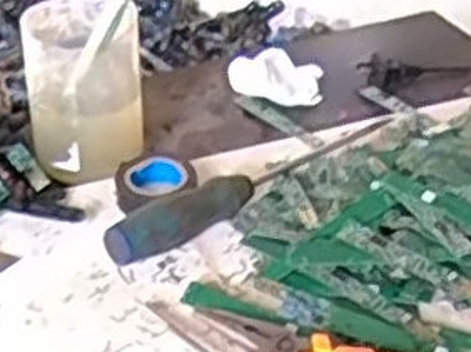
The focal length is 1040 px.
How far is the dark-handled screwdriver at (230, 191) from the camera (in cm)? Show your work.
Edges: (110, 258), (392, 118)
Actual size across the view: about 20.4 cm
Size in pixels = sqrt((392 - 110)^2 + (258 - 118)^2) = 315 px
Depth = focal length * actual size / size in pixels = 1040 * 20.4 / 315 = 67.4 cm
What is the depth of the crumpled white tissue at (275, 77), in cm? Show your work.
Edges: (226, 69), (322, 97)
Actual size across the view: about 7.6 cm
Size in pixels = sqrt((322 - 226)^2 + (97 - 69)^2) = 100 px
Depth = focal length * actual size / size in pixels = 1040 * 7.6 / 100 = 79.0 cm
